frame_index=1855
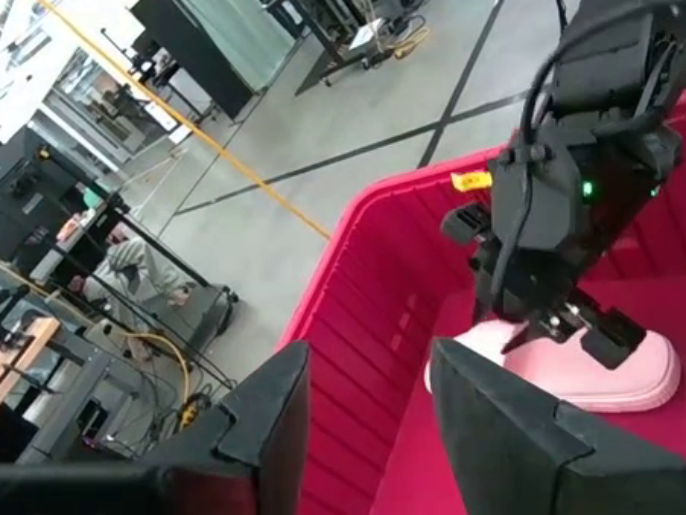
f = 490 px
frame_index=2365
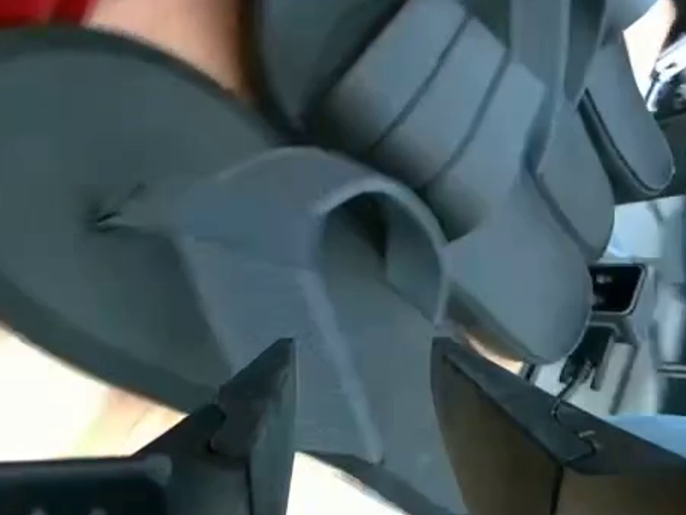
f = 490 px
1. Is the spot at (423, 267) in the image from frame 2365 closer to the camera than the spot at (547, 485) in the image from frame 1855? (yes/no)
No.
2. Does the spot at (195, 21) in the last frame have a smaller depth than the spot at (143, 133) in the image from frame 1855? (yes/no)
Yes.
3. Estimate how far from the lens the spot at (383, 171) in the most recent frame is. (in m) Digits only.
0.18
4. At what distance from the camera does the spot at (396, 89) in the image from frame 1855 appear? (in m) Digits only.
4.02
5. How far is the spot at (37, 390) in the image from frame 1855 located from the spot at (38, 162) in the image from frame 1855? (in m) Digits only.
1.29
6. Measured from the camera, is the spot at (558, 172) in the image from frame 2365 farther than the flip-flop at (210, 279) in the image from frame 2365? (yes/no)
Yes.
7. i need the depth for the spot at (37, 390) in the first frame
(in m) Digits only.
2.70
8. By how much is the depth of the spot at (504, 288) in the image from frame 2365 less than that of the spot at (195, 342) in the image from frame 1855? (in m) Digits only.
2.87
